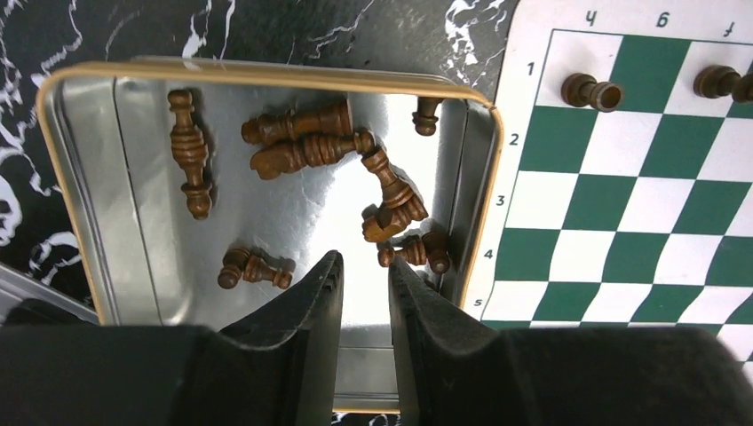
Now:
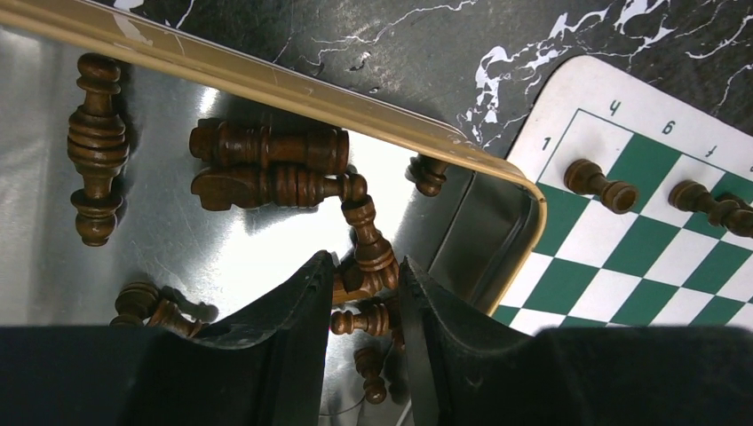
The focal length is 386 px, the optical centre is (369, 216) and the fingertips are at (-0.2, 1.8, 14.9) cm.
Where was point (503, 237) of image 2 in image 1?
[487, 157]
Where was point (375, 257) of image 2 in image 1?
[396, 195]
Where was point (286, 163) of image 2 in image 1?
[310, 133]
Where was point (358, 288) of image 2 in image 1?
[390, 224]
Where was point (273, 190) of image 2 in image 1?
[304, 155]
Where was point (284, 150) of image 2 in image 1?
[303, 124]
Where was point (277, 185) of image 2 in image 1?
[306, 151]
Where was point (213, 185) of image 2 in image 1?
[263, 160]
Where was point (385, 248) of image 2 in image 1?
[403, 186]
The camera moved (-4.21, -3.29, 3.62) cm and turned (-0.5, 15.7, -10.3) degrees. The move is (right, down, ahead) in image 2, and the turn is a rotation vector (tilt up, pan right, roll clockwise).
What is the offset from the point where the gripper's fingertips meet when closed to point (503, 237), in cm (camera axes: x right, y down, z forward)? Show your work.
In image 1: (487, 157)
Lens distortion: small
Without the rotation = (487, 157) rotated by (0.5, -15.7, 10.3) degrees = (387, 168)
Shift in x = 387 − 503 = -116 px
Pixels from centre = 387 − 369 = 18 px
Depth = (focal length × move right − pixels from centre × move ahead) / shift = (386 × (-4.21) − 18 × 3.62) / (-116) = (-1625.06 − 65.16) / (-116) = -1690.22 / (-116) = 14.6 cm
Right of the camera = (x − centre x) × depth / focal length = (503 − 369) × 14.6 / 386 = 5.1 cm
Down from the camera = (y − centre y) × depth / focal length = (237 − 216) × 14.6 / 386 = 0.8 cm
From the fingertips = (right, down, depth) − fingertips = (5.1, 0.8, 14.6) − (-0.2, 1.8, 14.9) = (5.3, -1.0, -0.3) cm
Between the fingers? no
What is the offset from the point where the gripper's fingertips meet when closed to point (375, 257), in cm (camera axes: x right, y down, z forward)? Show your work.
In image 1: (396, 195)
Lens distortion: small
Without the rotation = (396, 195) rotated by (0.5, -15.7, 10.3) degrees = (293, 187)
Shift in x = 293 − 375 = -82 px
Pixels from centre = 293 − 369 = -76 px
Depth = (focal length × move right − pixels from centre × move ahead) / shift = (386 × (-4.21) − (-76) × 3.62) / (-82) = (-1625.06 − (-275.12)) / (-82) = -1349.94 / (-82) = 16.5 cm
Right of the camera = (x − centre x) × depth / focal length = (375 − 369) × 16.5 / 386 = 0.3 cm
Down from the camera = (y − centre y) × depth / focal length = (257 − 216) × 16.5 / 386 = 1.8 cm
From the fingertips = (right, down, depth) − fingertips = (0.3, 1.8, 16.5) − (-0.2, 1.8, 14.9) = (0.5, 0.0, 1.6) cm
Between the fingers? maybe
